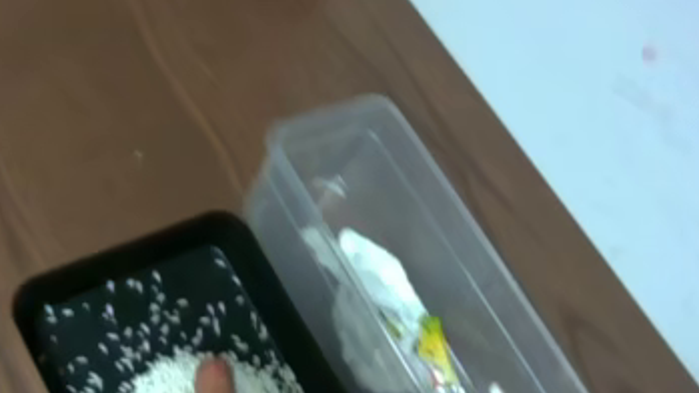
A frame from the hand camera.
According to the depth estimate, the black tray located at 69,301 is 44.3 cm from the camera.
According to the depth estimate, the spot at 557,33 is 70.7 cm from the camera.
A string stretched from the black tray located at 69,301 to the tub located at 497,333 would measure 33.6 cm.
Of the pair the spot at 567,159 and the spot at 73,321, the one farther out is the spot at 567,159.
